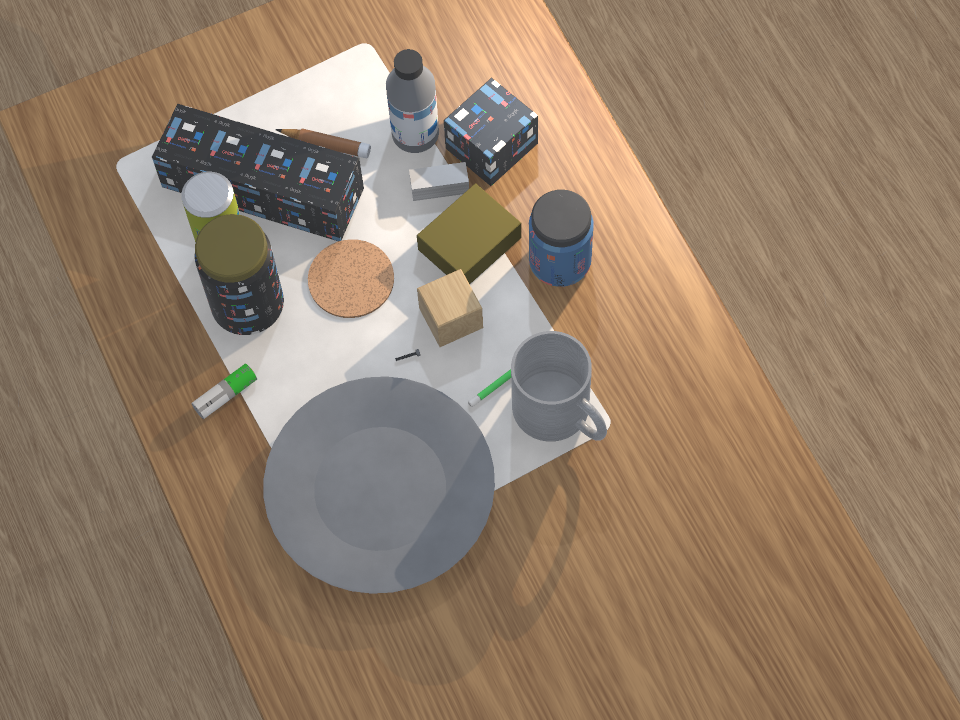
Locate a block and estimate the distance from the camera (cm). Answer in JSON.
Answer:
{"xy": [439, 181], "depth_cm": 216.1}

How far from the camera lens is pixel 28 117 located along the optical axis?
223.7 centimetres

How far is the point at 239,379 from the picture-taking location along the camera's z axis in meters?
2.08

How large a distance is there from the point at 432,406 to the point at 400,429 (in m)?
0.04

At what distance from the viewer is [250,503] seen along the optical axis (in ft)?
6.70

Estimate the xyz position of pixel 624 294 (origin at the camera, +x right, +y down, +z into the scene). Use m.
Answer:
(0.153, -0.070, 2.129)

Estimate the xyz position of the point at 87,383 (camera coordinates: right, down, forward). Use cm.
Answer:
(-58.8, 3.5, 300.6)

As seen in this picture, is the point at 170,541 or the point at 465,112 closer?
the point at 465,112

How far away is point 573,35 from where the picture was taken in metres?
3.24

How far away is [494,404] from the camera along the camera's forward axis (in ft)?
6.82

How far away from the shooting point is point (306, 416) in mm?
2059

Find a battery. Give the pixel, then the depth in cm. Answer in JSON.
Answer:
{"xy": [224, 391], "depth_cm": 207.0}

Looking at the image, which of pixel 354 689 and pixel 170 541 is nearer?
pixel 354 689

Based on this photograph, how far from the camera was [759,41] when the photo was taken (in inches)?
127.08

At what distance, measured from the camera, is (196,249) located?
2009mm

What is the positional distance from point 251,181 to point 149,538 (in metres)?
0.93

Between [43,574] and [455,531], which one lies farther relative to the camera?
[43,574]

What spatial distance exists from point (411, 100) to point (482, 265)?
0.19m

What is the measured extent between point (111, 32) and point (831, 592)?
1.76 metres
